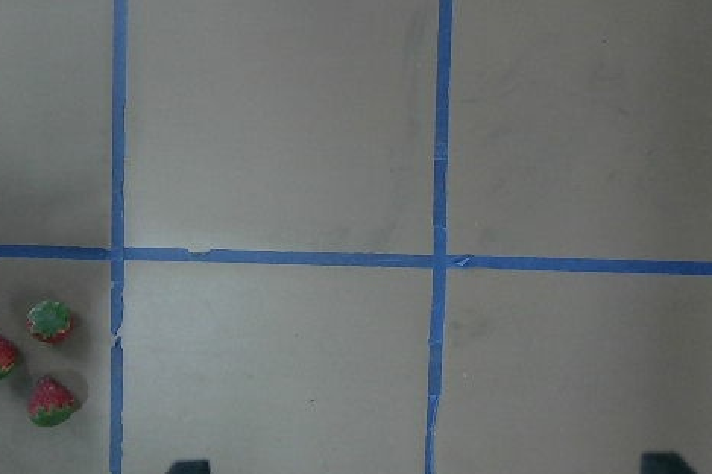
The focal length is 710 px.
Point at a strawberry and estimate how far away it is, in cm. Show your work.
Position in the image: (53, 403)
Opposite edges: (35, 390), (65, 420)
Apparent size = √((65 - 35)² + (420 - 390)²) = 42 px
Actual size ≈ 3.1 cm
Distance from the camera = focal length × actual size / apparent size = 710 × 3.1 / 42 = 52.4 cm
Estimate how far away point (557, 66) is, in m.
0.516
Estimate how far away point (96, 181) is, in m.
0.536
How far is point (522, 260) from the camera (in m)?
0.526
